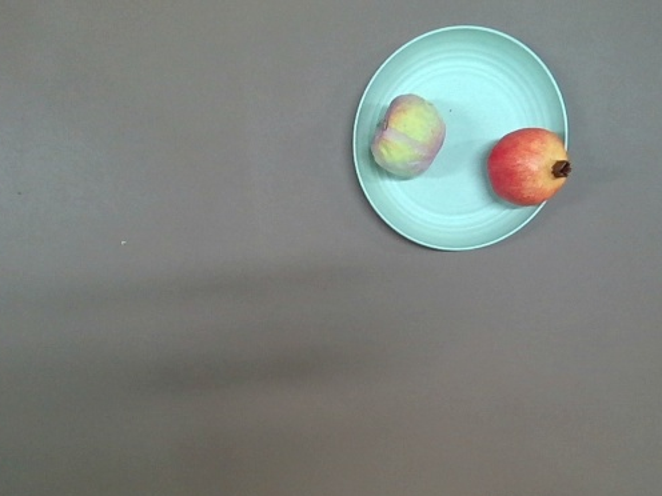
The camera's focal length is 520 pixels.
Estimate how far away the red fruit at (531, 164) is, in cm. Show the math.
Real span ≈ 7.6 cm
Edges: (491, 185), (565, 148)
Span in pixels = sqrt((565 - 491)^2 + (185 - 148)^2) = 83 px
Distance from the camera = focal length * real span / span in pixels = 520 * 7.6 / 83 = 47.6 cm
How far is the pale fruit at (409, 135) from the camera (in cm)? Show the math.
Real span ≈ 7.6 cm
Edges: (391, 173), (427, 101)
Span in pixels = sqrt((427 - 391)^2 + (173 - 101)^2) = 80 px
Distance from the camera = focal length * real span / span in pixels = 520 * 7.6 / 80 = 49.4 cm
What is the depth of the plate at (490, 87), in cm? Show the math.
Real span ≈ 22.8 cm
Edges: (418, 243), (497, 31)
Span in pixels = sqrt((497 - 418)^2 + (243 - 31)^2) = 226 px
Distance from the camera = focal length * real span / span in pixels = 520 * 22.8 / 226 = 52.5 cm
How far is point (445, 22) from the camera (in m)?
0.534
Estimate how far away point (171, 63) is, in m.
0.549
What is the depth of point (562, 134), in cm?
54.4
